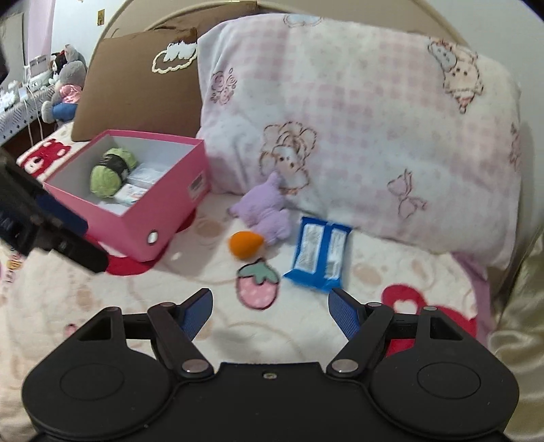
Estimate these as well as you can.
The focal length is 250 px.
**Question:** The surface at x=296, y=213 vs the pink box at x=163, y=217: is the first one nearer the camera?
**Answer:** nope

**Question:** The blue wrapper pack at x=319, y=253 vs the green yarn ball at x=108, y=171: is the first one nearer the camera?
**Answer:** yep

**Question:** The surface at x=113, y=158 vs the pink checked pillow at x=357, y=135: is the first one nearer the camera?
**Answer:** nope

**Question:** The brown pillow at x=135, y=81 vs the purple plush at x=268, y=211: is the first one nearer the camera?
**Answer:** nope

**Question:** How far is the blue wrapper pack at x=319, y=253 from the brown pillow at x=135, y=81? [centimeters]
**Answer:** My estimate is 63.9 cm.

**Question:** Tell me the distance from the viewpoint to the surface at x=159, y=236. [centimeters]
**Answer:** It's roughly 37.1 cm from the lens.

